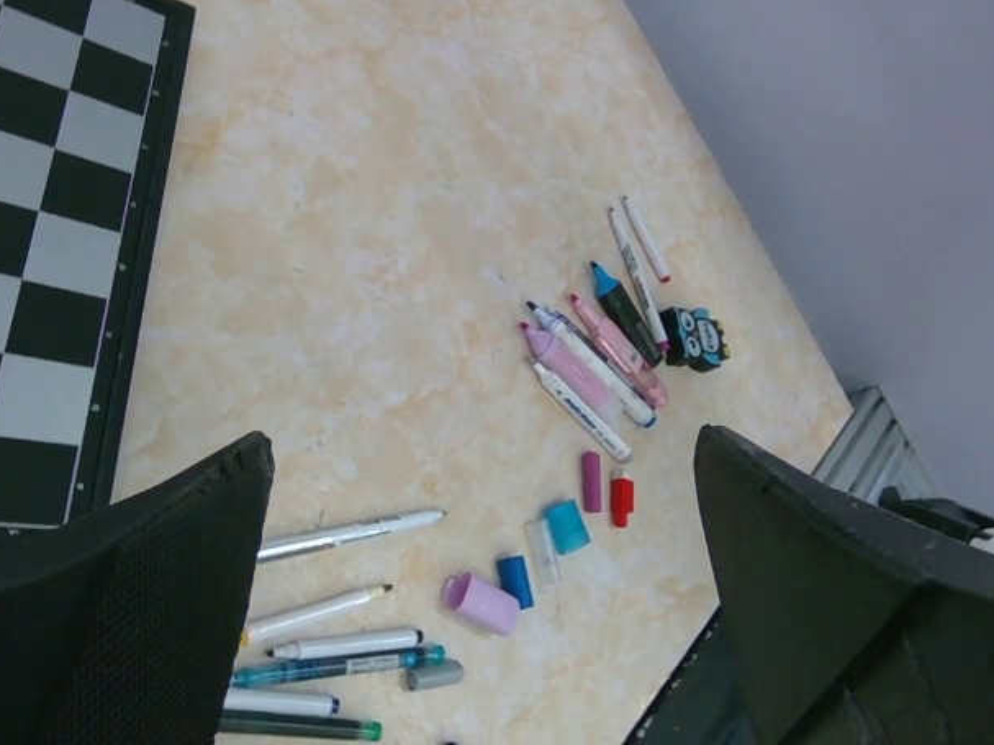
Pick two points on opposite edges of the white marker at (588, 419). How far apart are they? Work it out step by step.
Actual size ≈ 10.3 cm
Edges: (532, 363), (628, 459)
Size in pixels = √((628 − 532)² + (459 − 363)²) = 136 px
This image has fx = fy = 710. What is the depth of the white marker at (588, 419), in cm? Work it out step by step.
Depth = focal length × actual size / size in pixels = 710 × 10.3 / 136 = 53.8 cm
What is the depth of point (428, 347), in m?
0.46
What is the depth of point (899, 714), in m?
0.08
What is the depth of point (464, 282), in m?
0.50
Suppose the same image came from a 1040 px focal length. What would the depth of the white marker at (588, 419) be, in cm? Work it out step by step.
Depth = focal length × actual size / size in pixels = 1040 × 10.3 / 136 = 78.8 cm
